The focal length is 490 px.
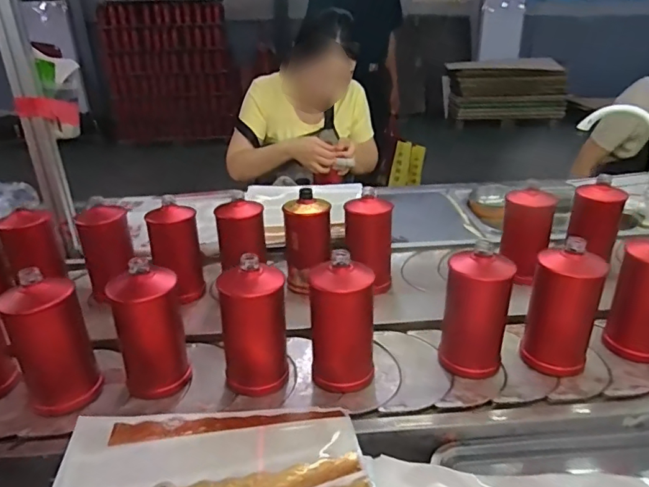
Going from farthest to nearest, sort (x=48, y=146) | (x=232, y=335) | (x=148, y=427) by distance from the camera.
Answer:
(x=48, y=146) → (x=232, y=335) → (x=148, y=427)

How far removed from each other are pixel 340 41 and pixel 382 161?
4.617 feet

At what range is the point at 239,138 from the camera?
1.426 metres

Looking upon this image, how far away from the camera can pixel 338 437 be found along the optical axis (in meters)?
0.536

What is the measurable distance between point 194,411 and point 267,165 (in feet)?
2.830

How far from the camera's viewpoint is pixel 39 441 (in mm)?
596

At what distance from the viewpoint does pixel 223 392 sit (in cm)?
68.6

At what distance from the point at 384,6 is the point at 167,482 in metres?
2.301

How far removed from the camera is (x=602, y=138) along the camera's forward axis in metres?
1.689

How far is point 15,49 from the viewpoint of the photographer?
3.008ft

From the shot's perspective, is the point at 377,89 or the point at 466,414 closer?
the point at 466,414

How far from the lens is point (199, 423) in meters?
0.584

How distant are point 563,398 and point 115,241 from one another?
78.5 centimetres

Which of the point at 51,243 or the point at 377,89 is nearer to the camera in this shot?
the point at 51,243

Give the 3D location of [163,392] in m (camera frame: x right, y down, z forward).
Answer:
(-0.226, 0.208, 0.682)

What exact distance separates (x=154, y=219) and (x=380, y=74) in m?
1.801

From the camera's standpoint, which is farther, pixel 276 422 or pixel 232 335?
pixel 232 335

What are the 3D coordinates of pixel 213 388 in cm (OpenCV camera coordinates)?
(-15.7, 20.6, 69.3)

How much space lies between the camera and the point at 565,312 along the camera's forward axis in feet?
2.179

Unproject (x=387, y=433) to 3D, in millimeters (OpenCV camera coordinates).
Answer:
(77, 232, 596)

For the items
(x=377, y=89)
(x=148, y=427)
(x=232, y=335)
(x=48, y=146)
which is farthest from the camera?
(x=377, y=89)

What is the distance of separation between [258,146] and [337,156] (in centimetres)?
25.6

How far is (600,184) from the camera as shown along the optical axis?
35.99 inches
